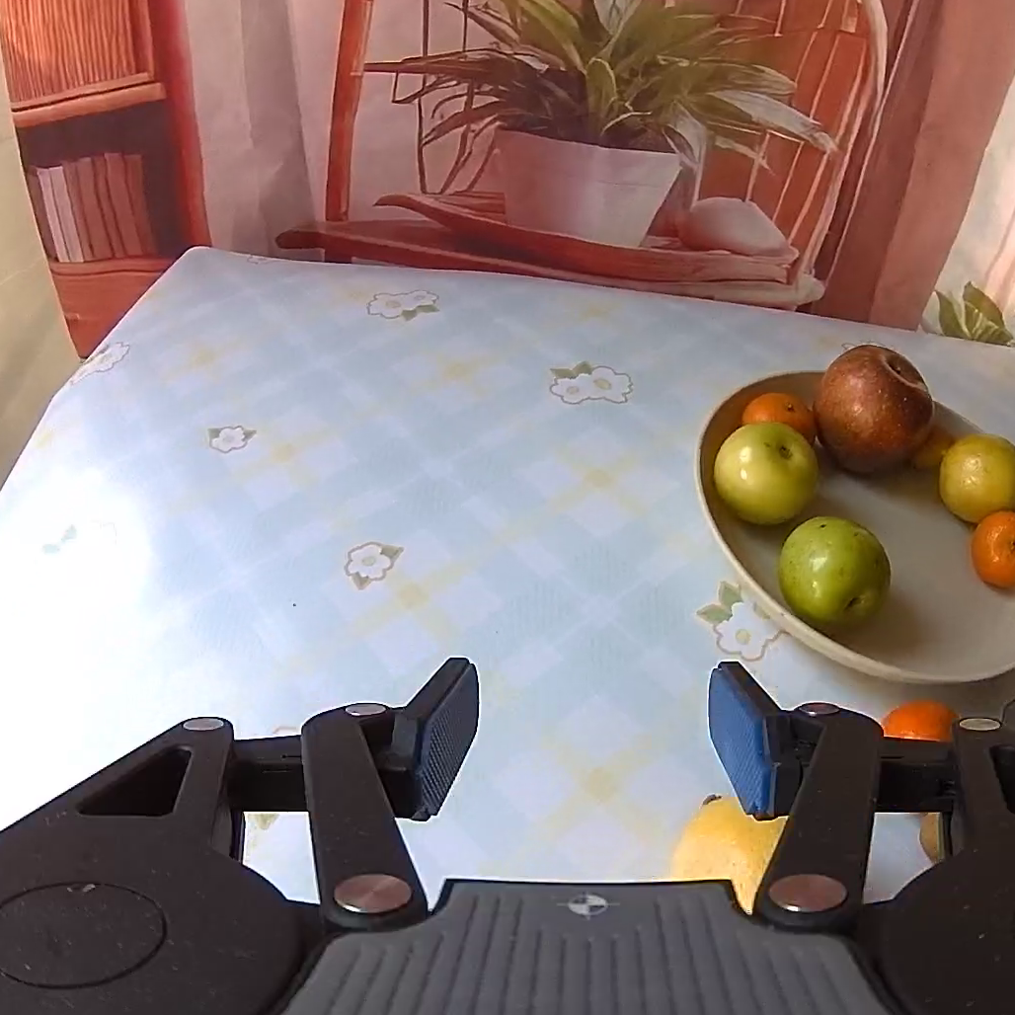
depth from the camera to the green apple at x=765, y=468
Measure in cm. roughly 30.7 cm
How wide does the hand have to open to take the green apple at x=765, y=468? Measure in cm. roughly 4.6 cm
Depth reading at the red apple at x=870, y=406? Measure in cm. roughly 33.1 cm
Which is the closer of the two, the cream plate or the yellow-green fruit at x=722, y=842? the yellow-green fruit
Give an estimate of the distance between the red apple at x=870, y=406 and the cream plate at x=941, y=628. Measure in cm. roughly 10.9 cm
